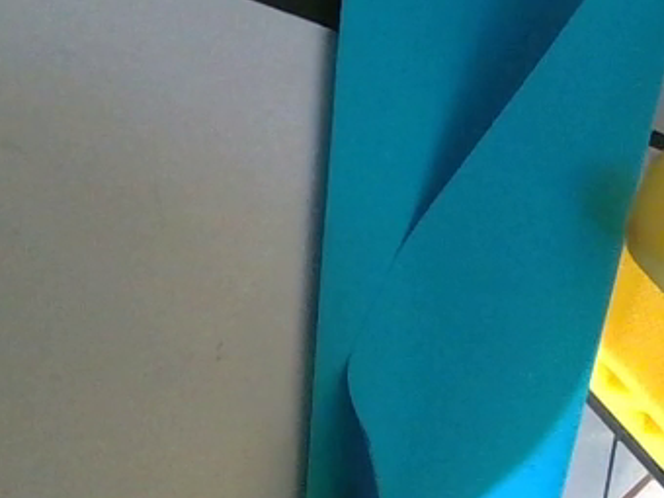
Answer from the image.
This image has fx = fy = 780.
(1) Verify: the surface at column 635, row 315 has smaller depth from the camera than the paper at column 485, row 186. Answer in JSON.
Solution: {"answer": false}
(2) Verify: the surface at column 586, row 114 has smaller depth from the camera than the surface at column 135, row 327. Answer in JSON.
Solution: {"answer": false}
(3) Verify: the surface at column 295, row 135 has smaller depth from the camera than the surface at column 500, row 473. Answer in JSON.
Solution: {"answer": true}
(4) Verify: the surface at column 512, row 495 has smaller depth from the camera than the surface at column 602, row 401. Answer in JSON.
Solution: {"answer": true}
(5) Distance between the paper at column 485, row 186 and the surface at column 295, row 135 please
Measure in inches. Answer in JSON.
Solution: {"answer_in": 1.2}
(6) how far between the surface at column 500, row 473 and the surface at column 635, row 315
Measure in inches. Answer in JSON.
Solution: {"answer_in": 1.5}
